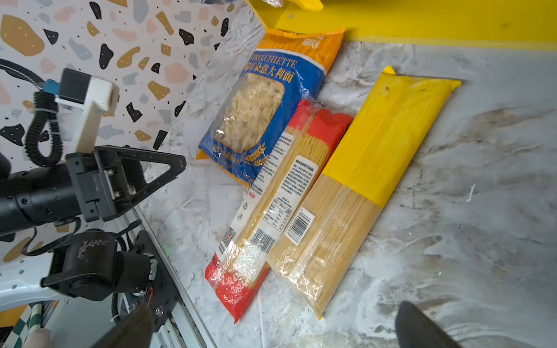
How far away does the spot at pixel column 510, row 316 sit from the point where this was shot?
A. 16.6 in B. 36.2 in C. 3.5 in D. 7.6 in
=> D. 7.6 in
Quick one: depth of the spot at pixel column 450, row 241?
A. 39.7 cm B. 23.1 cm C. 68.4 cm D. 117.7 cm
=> B. 23.1 cm
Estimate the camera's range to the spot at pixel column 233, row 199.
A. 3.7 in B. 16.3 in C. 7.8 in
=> B. 16.3 in
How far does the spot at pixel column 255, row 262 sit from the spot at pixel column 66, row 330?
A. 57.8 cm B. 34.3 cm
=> A. 57.8 cm
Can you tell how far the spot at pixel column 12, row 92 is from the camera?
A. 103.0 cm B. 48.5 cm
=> B. 48.5 cm
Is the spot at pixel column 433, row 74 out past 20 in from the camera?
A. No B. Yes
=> A. No
